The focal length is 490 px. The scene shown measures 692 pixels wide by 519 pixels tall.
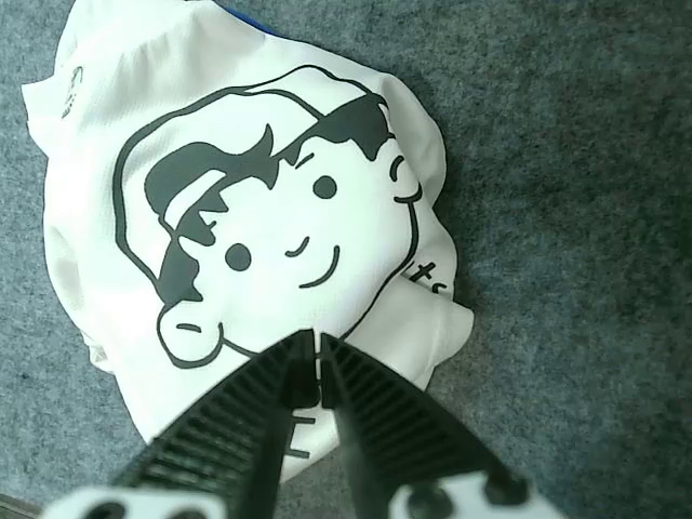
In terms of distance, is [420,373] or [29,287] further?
[29,287]

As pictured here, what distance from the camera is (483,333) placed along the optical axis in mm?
237

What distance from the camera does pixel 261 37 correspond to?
23.2 cm

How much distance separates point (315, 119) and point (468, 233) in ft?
0.300

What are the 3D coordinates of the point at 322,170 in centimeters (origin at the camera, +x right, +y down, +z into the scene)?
(-0.8, -3.5, 18.8)

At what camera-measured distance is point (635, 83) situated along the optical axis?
0.708 ft

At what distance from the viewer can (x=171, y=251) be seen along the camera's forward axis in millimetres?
196

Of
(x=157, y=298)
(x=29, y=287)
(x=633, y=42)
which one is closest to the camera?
(x=157, y=298)

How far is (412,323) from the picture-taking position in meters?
0.200

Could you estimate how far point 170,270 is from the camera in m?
0.194

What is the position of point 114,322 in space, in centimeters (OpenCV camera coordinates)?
(-9.6, 2.6, 20.4)

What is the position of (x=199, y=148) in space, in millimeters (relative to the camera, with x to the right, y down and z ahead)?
(-62, -48, 209)

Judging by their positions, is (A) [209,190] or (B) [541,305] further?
(B) [541,305]

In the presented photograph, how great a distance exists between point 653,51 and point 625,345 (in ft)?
0.431

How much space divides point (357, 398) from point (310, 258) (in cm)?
8.5

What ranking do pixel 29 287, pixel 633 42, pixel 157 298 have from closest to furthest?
pixel 157 298
pixel 633 42
pixel 29 287

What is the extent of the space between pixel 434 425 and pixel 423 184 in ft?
0.476

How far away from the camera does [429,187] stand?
223 mm

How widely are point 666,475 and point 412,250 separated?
170mm

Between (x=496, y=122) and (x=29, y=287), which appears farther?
(x=29, y=287)

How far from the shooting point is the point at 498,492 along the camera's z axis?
0.243 ft

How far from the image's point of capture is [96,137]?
8.20 inches
